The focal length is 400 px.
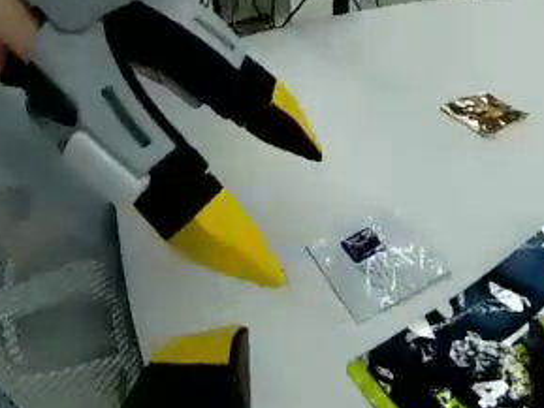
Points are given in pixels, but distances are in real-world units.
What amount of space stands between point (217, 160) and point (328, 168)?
0.096 meters

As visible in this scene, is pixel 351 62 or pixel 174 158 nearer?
pixel 174 158

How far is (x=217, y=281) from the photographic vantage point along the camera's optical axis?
0.785 feet

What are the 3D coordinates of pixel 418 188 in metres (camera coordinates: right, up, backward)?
(0.102, 0.010, -0.263)

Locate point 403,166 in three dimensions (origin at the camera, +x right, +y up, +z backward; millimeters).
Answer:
(98, 28, -284)

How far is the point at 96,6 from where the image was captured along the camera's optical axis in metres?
0.114

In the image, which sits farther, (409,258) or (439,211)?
(439,211)

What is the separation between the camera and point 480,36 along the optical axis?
0.460m

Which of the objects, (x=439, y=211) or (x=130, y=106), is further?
(x=439, y=211)

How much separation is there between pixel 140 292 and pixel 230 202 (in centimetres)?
13.1

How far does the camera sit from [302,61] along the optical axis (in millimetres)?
459

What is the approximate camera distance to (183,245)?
14.4cm

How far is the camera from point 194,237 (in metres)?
0.141

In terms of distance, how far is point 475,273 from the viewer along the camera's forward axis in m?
0.202

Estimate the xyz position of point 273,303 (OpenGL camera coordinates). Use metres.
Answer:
(-0.001, -0.056, -0.219)

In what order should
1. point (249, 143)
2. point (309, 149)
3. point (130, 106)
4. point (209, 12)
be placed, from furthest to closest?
1. point (249, 143)
2. point (309, 149)
3. point (209, 12)
4. point (130, 106)

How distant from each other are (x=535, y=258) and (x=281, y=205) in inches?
6.71

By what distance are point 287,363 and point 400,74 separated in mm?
331

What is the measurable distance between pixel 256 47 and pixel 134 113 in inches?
16.96

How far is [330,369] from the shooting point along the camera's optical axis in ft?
0.603

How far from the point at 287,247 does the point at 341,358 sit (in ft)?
0.273

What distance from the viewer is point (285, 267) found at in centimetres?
23.7

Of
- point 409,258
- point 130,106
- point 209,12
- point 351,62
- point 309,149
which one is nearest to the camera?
point 130,106
